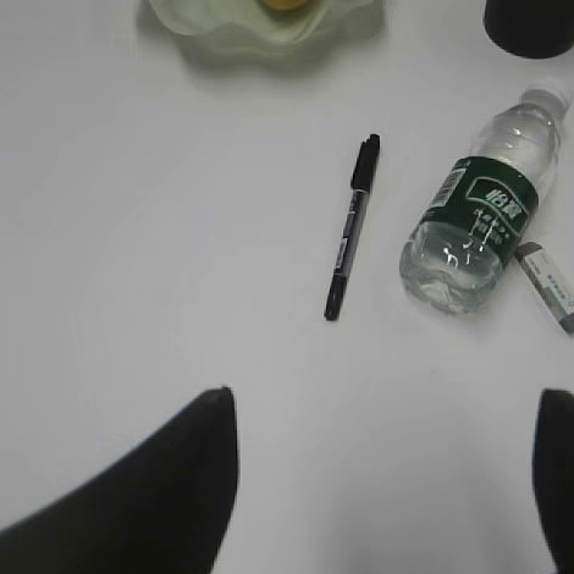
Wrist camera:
Of the glossy black pen at 371,147 and the bottle at 458,250, the lower depth value goes to the bottle.
The width across the bottle at 458,250 works out to 0.054m.
The true length of the bottle at 458,250, not its pixel size, is 0.173m.
